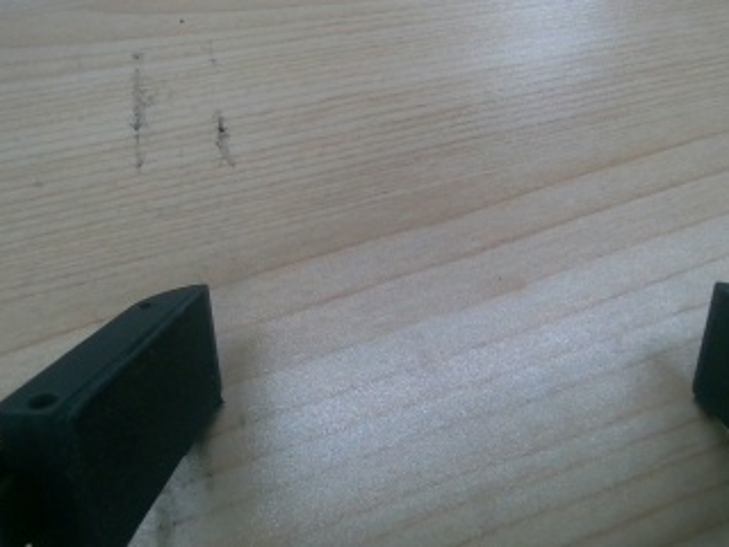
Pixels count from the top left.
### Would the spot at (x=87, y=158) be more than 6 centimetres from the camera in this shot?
yes

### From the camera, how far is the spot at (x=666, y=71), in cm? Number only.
12.9

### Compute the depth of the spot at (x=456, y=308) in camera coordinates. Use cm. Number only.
10.4

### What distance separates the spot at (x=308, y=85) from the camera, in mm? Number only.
136

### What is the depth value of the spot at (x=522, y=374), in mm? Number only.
97

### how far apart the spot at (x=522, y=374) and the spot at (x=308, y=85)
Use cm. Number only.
9.4

